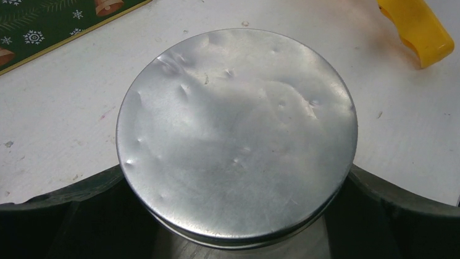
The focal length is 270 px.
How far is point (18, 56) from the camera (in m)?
0.181
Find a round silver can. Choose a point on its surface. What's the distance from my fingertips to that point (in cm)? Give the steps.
Where the fingertips would meet: pixel (243, 150), depth ≈ 14.9 cm
Round silver can: pixel (236, 131), depth ≈ 8.6 cm
Forward = object depth - fingertip depth = 8.6 - 14.9 = -6.3 cm
Right of the fingertips ≈ 0.0 cm
Down from the fingertips ≈ -1.3 cm
Straight-line distance = sqrt(forward^2 + right^2 + down^2) = sqrt((-6.3)^2 + 0.0^2 + (-1.3)^2) = 6.4 cm
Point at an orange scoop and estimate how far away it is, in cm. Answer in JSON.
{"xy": [407, 12], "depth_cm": 17.7}
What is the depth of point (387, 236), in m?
0.067
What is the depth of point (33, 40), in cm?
18.1
